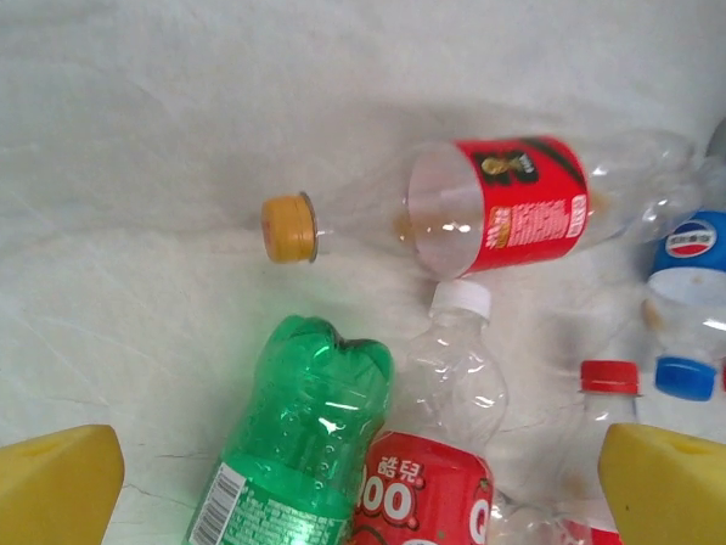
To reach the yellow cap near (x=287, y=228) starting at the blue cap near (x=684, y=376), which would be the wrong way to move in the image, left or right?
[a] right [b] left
a
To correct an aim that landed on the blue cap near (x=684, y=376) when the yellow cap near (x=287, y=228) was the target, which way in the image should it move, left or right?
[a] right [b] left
b
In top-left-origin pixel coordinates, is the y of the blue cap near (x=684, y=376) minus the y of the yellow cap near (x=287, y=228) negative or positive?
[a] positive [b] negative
a
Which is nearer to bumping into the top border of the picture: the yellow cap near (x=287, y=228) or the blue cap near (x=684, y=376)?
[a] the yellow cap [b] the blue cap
a
